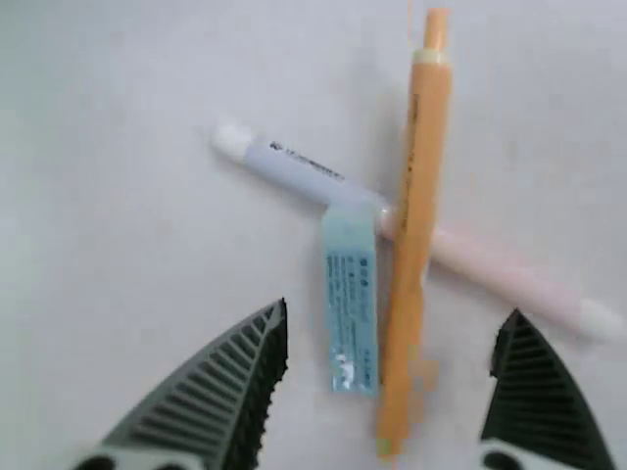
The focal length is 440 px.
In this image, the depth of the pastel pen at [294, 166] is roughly 0.164 m.
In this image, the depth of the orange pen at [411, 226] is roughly 0.148 m.
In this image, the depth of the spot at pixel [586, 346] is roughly 0.157 m.
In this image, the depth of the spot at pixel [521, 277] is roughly 0.153 m.
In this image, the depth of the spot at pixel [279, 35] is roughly 0.165 m.
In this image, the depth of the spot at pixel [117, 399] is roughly 0.189 m.
